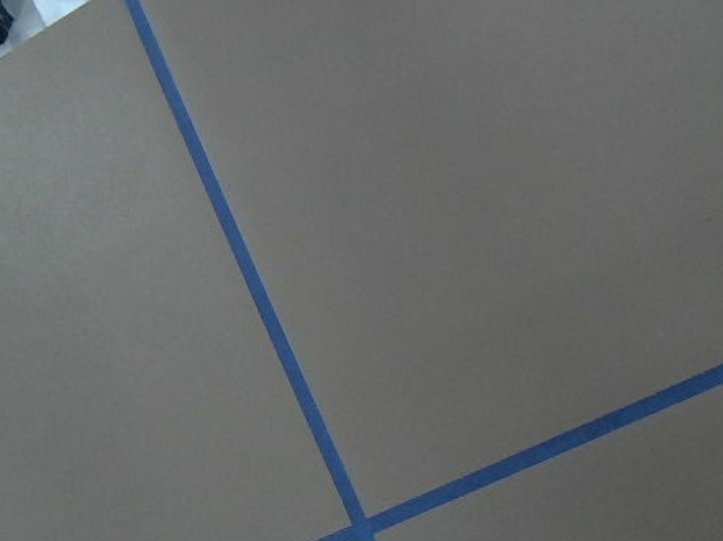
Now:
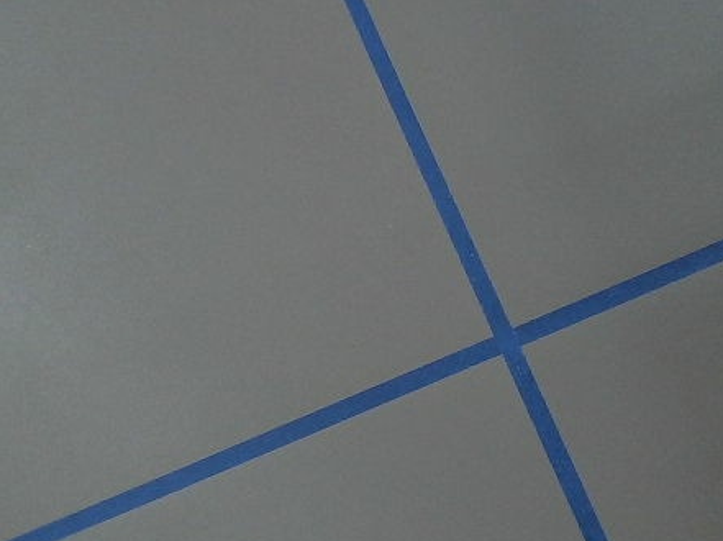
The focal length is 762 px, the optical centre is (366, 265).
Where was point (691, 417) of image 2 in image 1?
out of view
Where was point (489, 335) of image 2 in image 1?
[348, 523]
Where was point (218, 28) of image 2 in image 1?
[123, 257]
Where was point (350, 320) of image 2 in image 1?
[237, 510]
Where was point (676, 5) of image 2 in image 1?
[498, 230]
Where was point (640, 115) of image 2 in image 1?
[468, 332]
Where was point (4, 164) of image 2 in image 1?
out of view
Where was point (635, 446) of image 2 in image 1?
out of view
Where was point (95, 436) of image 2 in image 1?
out of view
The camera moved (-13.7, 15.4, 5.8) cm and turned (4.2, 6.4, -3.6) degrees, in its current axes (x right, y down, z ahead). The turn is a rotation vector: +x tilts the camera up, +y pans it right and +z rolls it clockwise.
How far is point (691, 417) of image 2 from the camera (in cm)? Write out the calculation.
Same point in image 1: out of view, so can't triangulate
Depth by eye ≈ 37.4 cm
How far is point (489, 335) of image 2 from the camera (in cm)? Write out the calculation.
Same point in image 1: (348, 523)
Lens distortion: small
With the camera's turn undone = (348, 523) rotated by (-4.2, -6.4, 3.6) degrees = (242, 586)
Parallax in y = 586 − 335 = 251 px
Pixels from centre = 586 − 265 = 321 px
Depth = (focal length × move down − pixels from centre × move ahead) / parallax = (762 × 15.4 − 321 × 5.8) / 251 = (11734.8 − 1861.8) / 251 = 9873 / 251 = 39.3 cm
